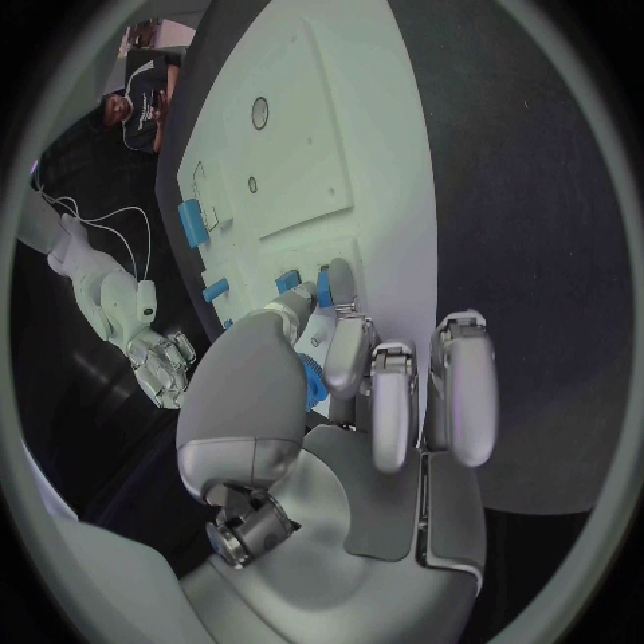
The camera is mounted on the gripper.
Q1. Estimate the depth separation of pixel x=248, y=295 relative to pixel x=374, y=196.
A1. 5.8in

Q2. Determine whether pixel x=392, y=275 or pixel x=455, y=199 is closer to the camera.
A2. pixel x=455, y=199

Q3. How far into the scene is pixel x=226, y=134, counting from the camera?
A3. 5.0in

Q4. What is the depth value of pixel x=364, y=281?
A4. 5.1in

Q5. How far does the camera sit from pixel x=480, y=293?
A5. 3.4in

